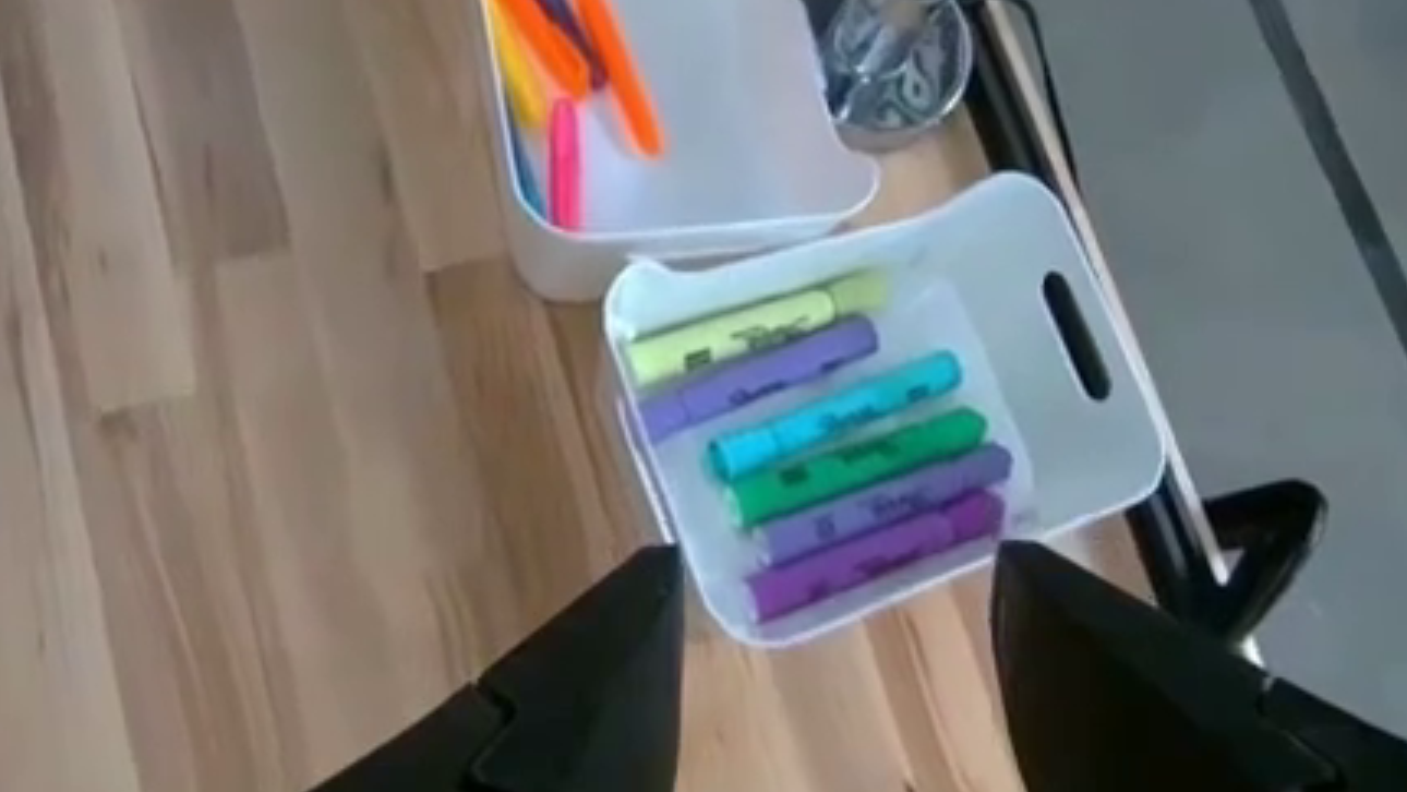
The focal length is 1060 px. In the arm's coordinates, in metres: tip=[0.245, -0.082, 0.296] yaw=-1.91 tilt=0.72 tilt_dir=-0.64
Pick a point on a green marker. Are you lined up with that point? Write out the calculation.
Green marker: at (806, 482)
Spot straight below the gripper: (570, 712)
Offset right in the image ≈ 0.087 m
Offset up in the image ≈ 0.088 m
Image right, in the arm's axes = (cos(yaw), sin(yaw)) = (cos(-1.91), sin(-1.91)) = (-0.333, -0.943)
Image up, in the arm's axes = (-sin(yaw), cos(yaw)) = (0.943, -0.333)
Move = offset right × image right + offset up × image up = 0.087 × (-0.333, -0.943) + 0.088 × (0.943, -0.333) = (0.054, -0.111) m
Target = tip + move = (0.245, -0.082) + (0.054, -0.111) = (0.299, -0.193) m
Distance to move = √(0.054² + (-0.111)²) = 0.123 m
Lined up (within 0.02 m)? 0.123 ≥ 0.02, so no
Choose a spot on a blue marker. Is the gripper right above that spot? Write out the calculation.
Blue marker: at (921, 381)
Spot straight below the gripper: (570, 712)
Offset right in the image ≈ 0.139 m
Offset up in the image ≈ 0.136 m
Image right, in the arm's axes = (cos(yaw), sin(yaw)) = (cos(-1.91), sin(-1.91)) = (-0.333, -0.943)
Image up, in the arm's axes = (-sin(yaw), cos(yaw)) = (0.943, -0.333)
Move = offset right × image right + offset up × image up = 0.139 × (-0.333, -0.943) + 0.136 × (0.943, -0.333) = (0.082, -0.176) m
Target = tip + move = (0.245, -0.082) + (0.082, -0.176) = (0.327, -0.258) m
Distance to move = √(0.082² + (-0.176)²) = 0.194 m
Lined up (within 0.02 m)? 0.194 ≥ 0.02, so no
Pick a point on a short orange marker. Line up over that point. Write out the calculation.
Short orange marker: at (593, 11)
Spot straight below the gripper: (570, 712)
Offset right in the image ≈ -0.007 m (as if seen from straight overhead; perspective puts the point's pixel right of the landing spot)
Offset up in the image ≈ 0.296 m
Image right, in the arm's axes = (cos(yaw), sin(yaw)) = (cos(-1.91), sin(-1.91)) = (-0.333, -0.943)
Image up, in the arm's axes = (-sin(yaw), cos(yaw)) = (0.943, -0.333)
Move = offset right × image right + offset up × image up = -0.007 × (-0.333, -0.943) + 0.296 × (0.943, -0.333) = (0.281, -0.092) m
Target = tip + move = (0.245, -0.082) + (0.281, -0.092) = (0.526, -0.174) m
Distance to move = √(0.281² + (-0.092)²) = 0.296 m
Lined up already (within 0.02 m)? 0.296 ≥ 0.02, so no
